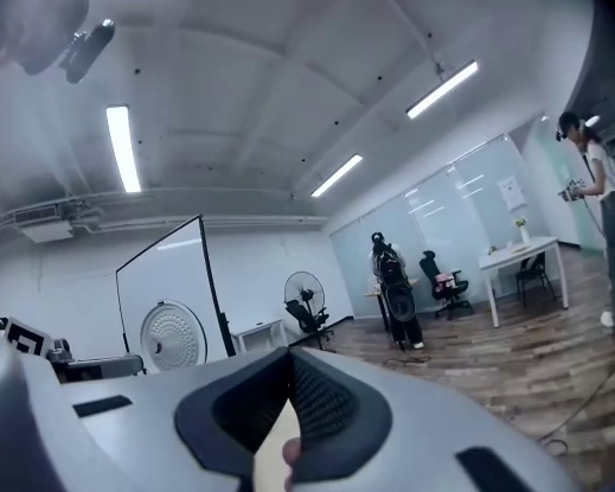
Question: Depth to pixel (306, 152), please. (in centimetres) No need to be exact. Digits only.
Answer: 356

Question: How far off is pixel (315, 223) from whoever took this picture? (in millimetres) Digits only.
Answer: 4721

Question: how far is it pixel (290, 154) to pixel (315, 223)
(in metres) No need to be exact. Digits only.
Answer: 1.86

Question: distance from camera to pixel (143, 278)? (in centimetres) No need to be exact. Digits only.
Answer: 97

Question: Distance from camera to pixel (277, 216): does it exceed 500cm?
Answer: No

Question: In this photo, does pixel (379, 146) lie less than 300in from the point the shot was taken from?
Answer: Yes

